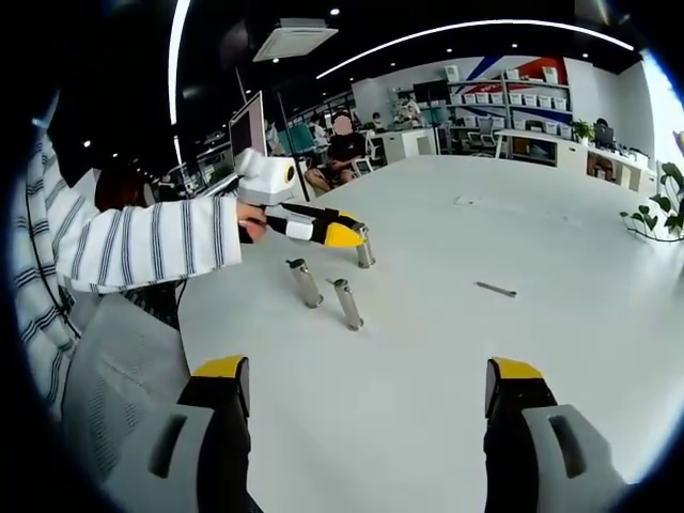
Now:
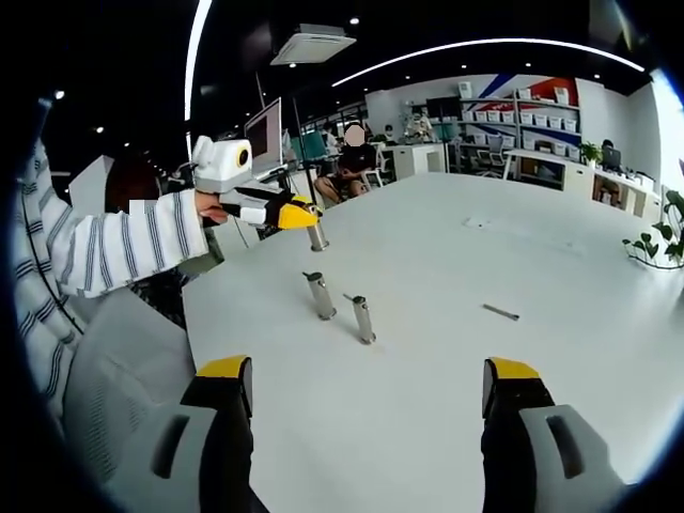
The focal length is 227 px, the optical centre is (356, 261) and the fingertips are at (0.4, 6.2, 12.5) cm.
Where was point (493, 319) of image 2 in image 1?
[487, 297]
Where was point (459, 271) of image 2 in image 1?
[449, 250]
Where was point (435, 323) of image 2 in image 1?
[425, 304]
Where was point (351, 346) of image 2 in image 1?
[339, 333]
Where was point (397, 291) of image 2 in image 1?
[384, 273]
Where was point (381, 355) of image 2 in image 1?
[369, 341]
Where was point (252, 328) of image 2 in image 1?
[240, 320]
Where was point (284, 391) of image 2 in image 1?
[273, 384]
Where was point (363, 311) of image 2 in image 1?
[346, 294]
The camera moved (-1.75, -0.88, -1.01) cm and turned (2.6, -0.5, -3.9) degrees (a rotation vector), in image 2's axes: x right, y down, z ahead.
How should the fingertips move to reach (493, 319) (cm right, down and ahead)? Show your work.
Match in image 1: (487, 297)
Lens distortion: too large to triangulate
Depth by eye ≈ 23.7 cm
Right of the camera ≈ 16.8 cm
Down from the camera ≈ 7.1 cm
From the fingertips = (right, down, depth) − fingertips = (16.8, 7.1, 23.7) − (0.4, 6.2, 12.5) = (16.4, 0.9, 11.2) cm
If I closed now, would that point be between the fingertips? no
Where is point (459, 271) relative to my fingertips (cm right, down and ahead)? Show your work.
Match in image 1: (449, 250)
Lens distortion: small
Corrected for the turn = (449, 250) rotated by (-2.6, 0.5, 3.9) degrees = (451, 267)
Shift in x = 451 − 459 = -8 px, too small to triangulate
Depth by eye ≈ 33.3 cm
Right of the camera ≈ 16.2 cm
Down from the camera ≈ 1.6 cm
From the fingertips = (right, down, depth) − fingertips = (16.2, 1.6, 33.3) − (0.4, 6.2, 12.5) = (15.8, -4.6, 20.8) cm
If I closed now, would that point be between the fingertips? no
